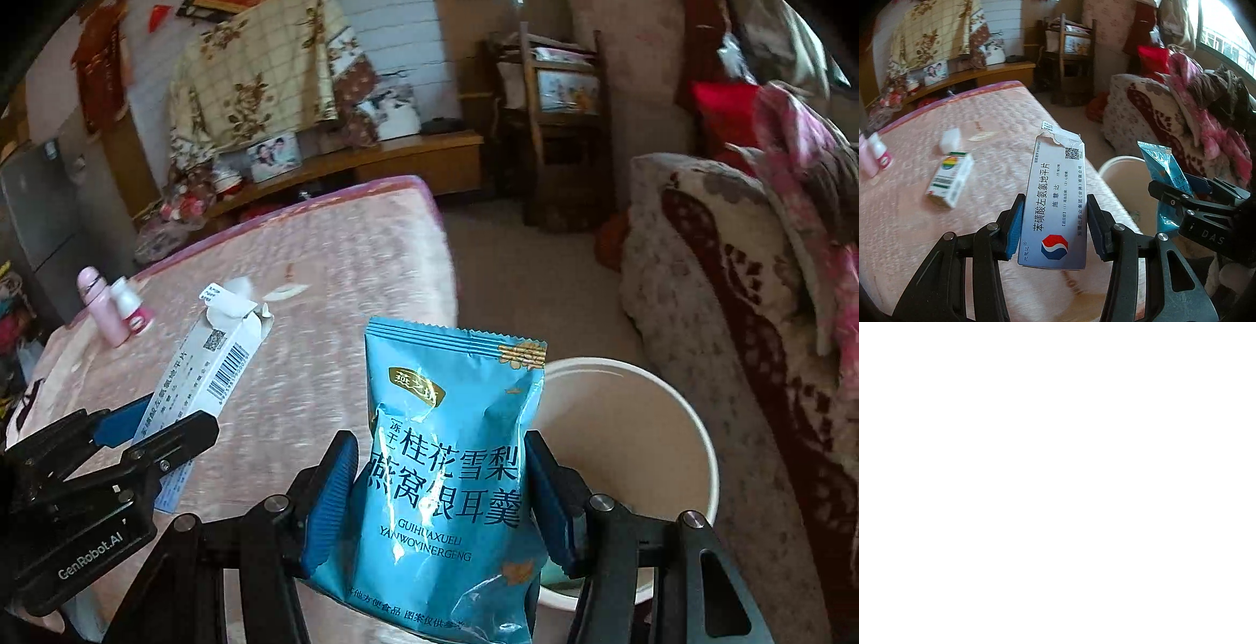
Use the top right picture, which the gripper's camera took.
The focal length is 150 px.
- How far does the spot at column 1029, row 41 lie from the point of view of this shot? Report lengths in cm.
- 124.8 cm
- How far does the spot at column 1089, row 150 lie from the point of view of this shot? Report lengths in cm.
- 99.5 cm
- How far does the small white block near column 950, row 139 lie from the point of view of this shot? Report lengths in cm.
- 27.3 cm
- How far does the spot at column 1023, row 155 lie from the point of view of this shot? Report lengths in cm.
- 29.2 cm
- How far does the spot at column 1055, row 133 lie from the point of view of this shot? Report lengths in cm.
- 13.7 cm
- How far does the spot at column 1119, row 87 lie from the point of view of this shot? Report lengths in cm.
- 72.0 cm
